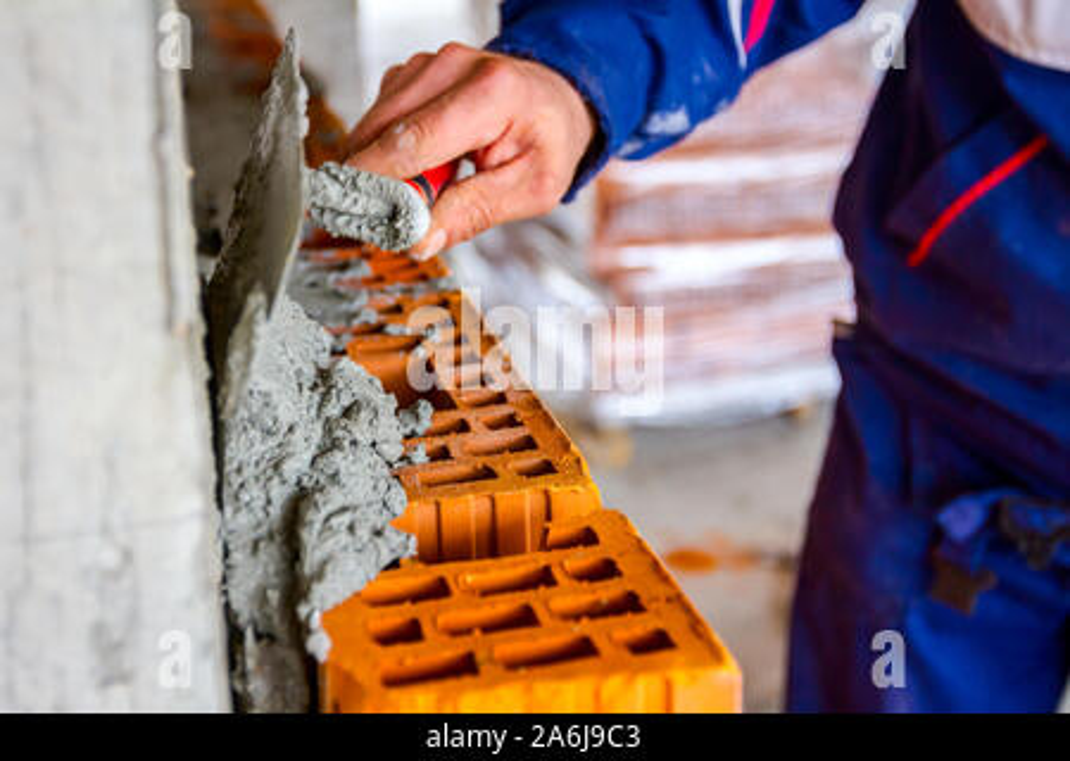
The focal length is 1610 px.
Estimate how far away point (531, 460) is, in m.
0.623
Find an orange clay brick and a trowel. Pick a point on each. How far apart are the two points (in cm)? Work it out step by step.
Orange clay brick: pixel (529, 633), depth ≈ 54.5 cm
Trowel: pixel (284, 222), depth ≈ 54.2 cm
Offset across the image ≈ 16.1 cm
Depth offset = 54.5 - 54.2 = 0.3 cm
Total distance = √(offset across the image² + depth offset²) = √(16.1² + 0.3²) = 16.1 cm
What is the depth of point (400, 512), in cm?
59.0
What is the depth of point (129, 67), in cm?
48.9
